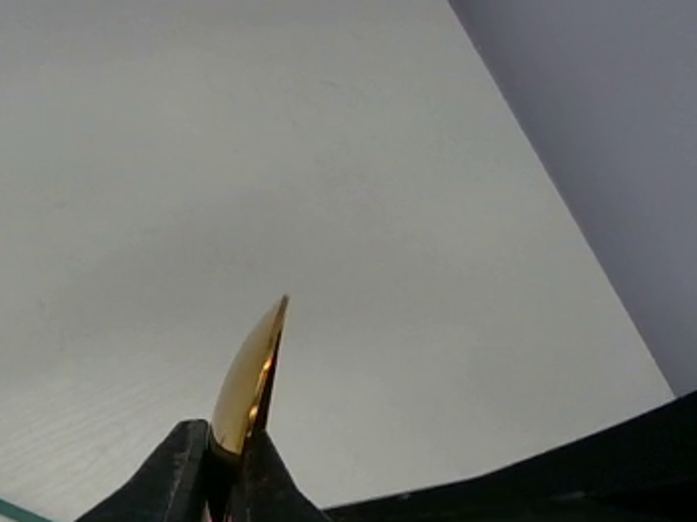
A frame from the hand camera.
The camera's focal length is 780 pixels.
In camera coordinates, the spot at pixel x=313, y=443 has a depth of 442 millimetres.
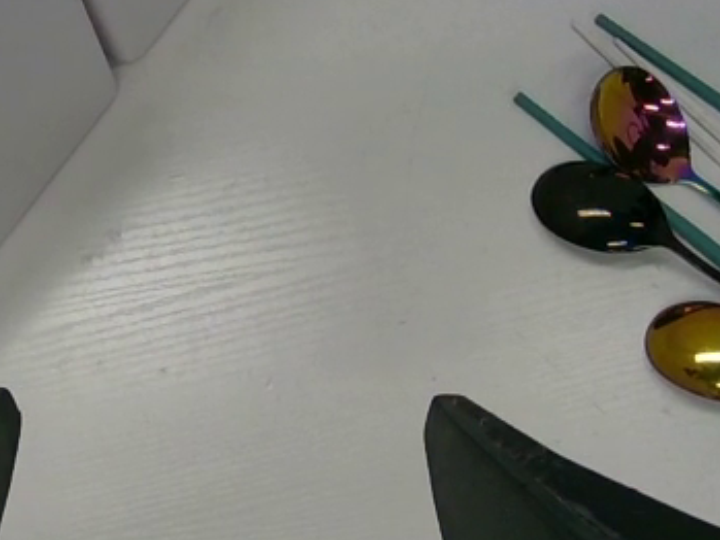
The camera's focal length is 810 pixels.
In camera coordinates, the spot at pixel x=64, y=66 has a depth of 301 millimetres.
